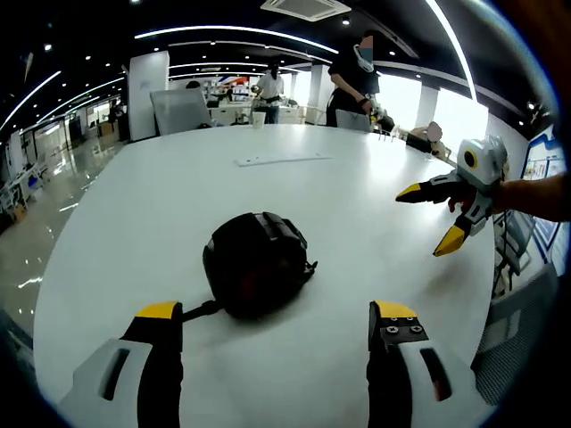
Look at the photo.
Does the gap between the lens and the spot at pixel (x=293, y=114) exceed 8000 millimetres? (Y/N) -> N
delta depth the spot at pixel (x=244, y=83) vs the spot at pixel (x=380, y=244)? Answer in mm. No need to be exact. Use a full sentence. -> The spot at pixel (x=244, y=83) sits deeper in the scene than the spot at pixel (x=380, y=244), by 4780 millimetres.
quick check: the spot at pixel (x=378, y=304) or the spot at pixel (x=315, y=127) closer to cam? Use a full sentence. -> Between the spot at pixel (x=378, y=304) and the spot at pixel (x=315, y=127), the lens is nearest to the spot at pixel (x=378, y=304).
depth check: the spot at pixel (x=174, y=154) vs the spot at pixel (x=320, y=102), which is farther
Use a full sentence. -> Comparing the spot at pixel (x=320, y=102) and the spot at pixel (x=174, y=154), the more distant object is the spot at pixel (x=320, y=102).
